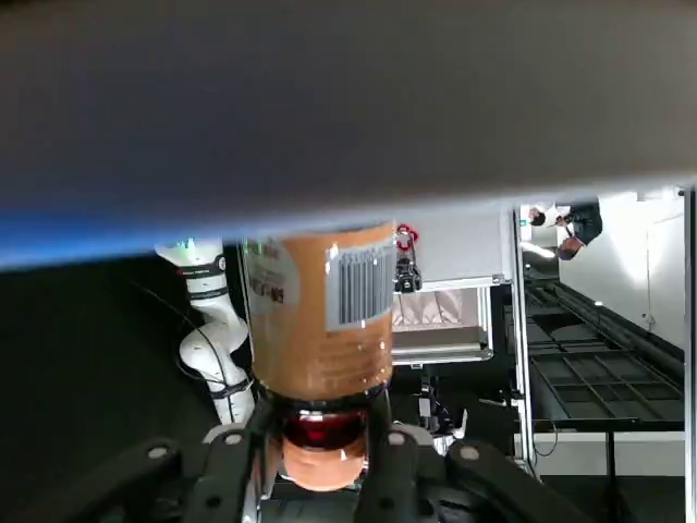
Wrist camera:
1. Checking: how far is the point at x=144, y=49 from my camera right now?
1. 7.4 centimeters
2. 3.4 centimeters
1. 7.4 centimeters
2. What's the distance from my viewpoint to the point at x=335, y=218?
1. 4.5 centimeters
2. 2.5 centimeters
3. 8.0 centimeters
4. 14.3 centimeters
3. 8.0 centimeters
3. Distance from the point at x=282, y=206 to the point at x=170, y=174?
2.1 centimeters
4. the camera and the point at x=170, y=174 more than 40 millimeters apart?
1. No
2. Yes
2. Yes
